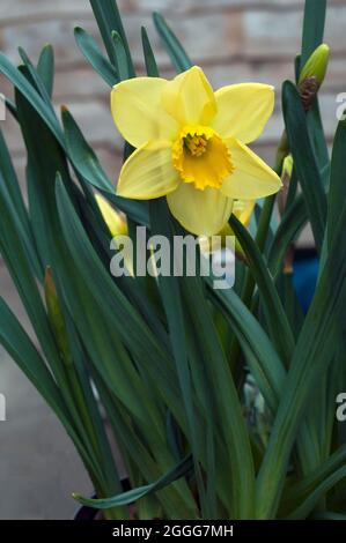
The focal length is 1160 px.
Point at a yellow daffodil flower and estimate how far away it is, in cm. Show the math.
Location: (193, 146)
Edges: (117, 84), (263, 196)
Size in pixels = √((263 - 117)² + (196 - 84)²) = 184 px
Actual size ≈ 8.2 cm
Depth = focal length × actual size / size in pixels = 1160 × 8.2 / 184 = 51.7 cm
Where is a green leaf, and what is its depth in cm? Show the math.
Location: (179, 340)
Edges: (159, 199), (210, 515)
Size in pixels = √((210 - 159)² + (515 - 199)²) = 320 px
Actual size ≈ 14.8 cm
Depth = focal length × actual size / size in pixels = 1160 × 14.8 / 320 = 53.6 cm
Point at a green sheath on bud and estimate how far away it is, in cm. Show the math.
Location: (56, 315)
Edges: (46, 267), (67, 363)
Size in pixels = √((67 - 46)² + (363 - 267)²) = 98 px
Actual size ≈ 5.1 cm
Depth = focal length × actual size / size in pixels = 1160 × 5.1 / 98 = 60.4 cm
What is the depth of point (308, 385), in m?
0.560
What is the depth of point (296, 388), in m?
0.562
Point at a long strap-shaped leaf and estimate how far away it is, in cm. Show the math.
Location: (304, 160)
Edges: (286, 81), (321, 248)
Size in pixels = √((321 - 286)² + (248 - 81)²) = 171 px
Actual size ≈ 8.1 cm
Depth = focal length × actual size / size in pixels = 1160 × 8.1 / 171 = 54.9 cm
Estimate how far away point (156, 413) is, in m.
0.620
